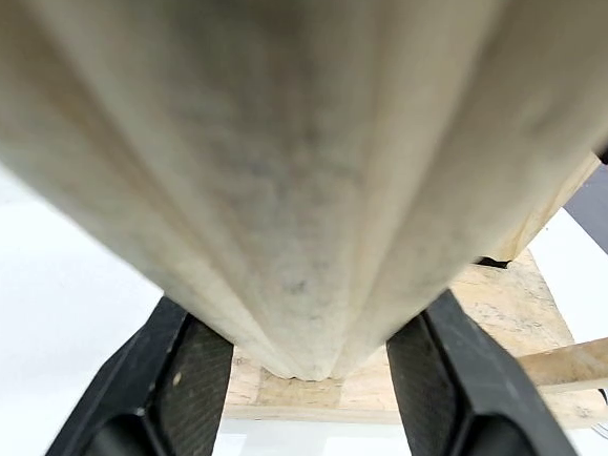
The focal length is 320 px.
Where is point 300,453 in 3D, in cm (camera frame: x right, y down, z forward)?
(-0.2, 10.8, 14.7)

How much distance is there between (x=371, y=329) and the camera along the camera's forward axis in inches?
2.72

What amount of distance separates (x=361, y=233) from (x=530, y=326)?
7.95 inches

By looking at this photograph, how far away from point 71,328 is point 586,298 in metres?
0.349

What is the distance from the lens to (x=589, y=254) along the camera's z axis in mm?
265

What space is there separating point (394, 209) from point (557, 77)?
23mm

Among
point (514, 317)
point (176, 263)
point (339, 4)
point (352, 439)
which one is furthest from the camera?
point (514, 317)

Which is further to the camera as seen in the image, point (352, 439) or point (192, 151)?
point (352, 439)

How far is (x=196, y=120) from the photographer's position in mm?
39

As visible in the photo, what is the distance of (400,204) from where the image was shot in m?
0.047

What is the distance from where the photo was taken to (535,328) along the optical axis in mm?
191

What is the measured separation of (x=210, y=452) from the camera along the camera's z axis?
0.069 meters

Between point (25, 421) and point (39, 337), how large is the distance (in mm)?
42

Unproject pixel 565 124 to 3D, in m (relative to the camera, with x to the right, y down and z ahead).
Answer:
(0.031, -0.012, 0.038)

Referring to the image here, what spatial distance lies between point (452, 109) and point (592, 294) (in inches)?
11.64

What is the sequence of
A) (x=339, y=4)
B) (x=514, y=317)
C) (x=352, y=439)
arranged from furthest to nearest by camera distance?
(x=514, y=317) > (x=352, y=439) > (x=339, y=4)

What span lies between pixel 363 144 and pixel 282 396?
0.457ft

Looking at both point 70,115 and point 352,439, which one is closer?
point 70,115

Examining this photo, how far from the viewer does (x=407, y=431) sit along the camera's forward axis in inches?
2.74

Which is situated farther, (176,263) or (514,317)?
(514,317)

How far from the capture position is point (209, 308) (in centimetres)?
6.2

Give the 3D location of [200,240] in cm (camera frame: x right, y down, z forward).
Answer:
(-1.7, 0.2, 5.2)

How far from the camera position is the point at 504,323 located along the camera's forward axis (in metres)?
0.190
